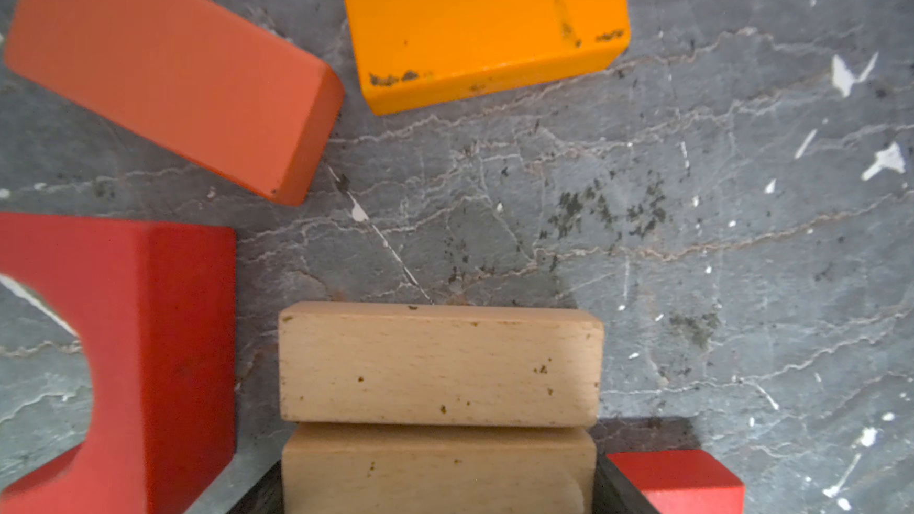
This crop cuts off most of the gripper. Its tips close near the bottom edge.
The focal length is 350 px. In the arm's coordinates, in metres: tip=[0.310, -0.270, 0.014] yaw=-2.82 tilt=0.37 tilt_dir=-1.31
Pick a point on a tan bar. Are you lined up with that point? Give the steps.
Tan bar: at (439, 507)
Where the gripper would land: (439, 484)
Error right in the picture ≈ -0.002 m
Error up in the picture ≈ 0.005 m (measured parallel to the ground, though from here the point appears below the landing spot)
Picture right, in the arm's axes = (cos(yaw), sin(yaw)) = (cos(-2.82), sin(-2.82)) = (-0.949, -0.316)
Picture up, in the arm's axes = (-sin(yaw), cos(yaw)) = (0.316, -0.949)
Move = error right · picture right + error up · picture up = -0.002 · (-0.949, -0.316) + 0.005 · (0.316, -0.949) = (0.003, -0.004) m
Target = tip + move = (0.310, -0.270) + (0.003, -0.004) = (0.313, -0.274) m
Length of the move = √(0.003² + (-0.004)²) = 0.005 m
Lined up (within 0.02 m)? 0.005 < 0.02, so yes
